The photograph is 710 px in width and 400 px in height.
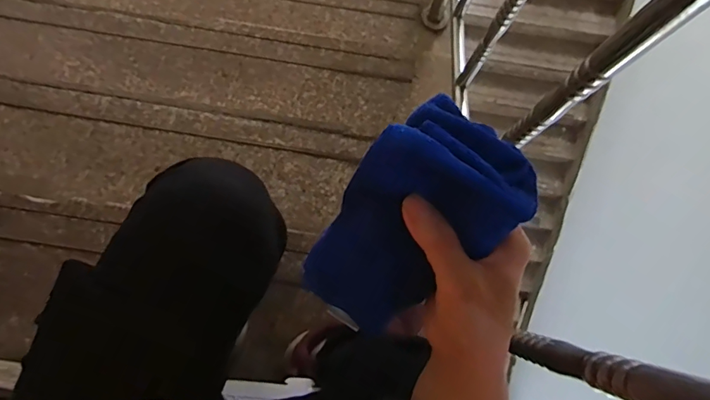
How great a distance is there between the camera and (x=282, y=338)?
2.762 ft

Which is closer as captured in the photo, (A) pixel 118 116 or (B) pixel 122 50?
(A) pixel 118 116

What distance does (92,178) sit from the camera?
1.059m

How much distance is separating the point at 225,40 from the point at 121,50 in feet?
0.942

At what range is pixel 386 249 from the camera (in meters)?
0.298

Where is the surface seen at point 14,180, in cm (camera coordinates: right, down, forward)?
(-76.4, -4.5, 106.0)

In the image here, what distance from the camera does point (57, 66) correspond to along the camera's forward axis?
1296 millimetres

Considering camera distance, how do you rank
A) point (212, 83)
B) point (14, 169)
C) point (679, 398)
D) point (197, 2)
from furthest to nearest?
point (197, 2)
point (212, 83)
point (14, 169)
point (679, 398)

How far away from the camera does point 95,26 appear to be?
1.320 meters

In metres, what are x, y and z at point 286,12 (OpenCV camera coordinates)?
(-0.224, -0.610, 1.542)

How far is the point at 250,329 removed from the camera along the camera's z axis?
0.859 meters

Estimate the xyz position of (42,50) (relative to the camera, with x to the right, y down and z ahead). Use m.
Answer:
(-0.854, -0.408, 1.292)

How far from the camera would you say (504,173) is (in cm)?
27.1

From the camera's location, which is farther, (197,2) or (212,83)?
(197,2)

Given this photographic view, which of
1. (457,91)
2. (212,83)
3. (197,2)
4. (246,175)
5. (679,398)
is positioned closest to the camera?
(679,398)

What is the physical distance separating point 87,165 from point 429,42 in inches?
42.32

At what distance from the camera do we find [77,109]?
1081mm

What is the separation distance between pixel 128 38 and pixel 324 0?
61.4cm

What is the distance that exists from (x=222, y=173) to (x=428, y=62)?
1038 mm

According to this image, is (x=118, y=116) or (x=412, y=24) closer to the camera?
(x=118, y=116)

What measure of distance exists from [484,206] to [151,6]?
5.285 feet

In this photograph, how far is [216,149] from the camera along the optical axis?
107.5 cm

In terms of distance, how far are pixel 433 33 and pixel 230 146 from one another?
2.737 ft
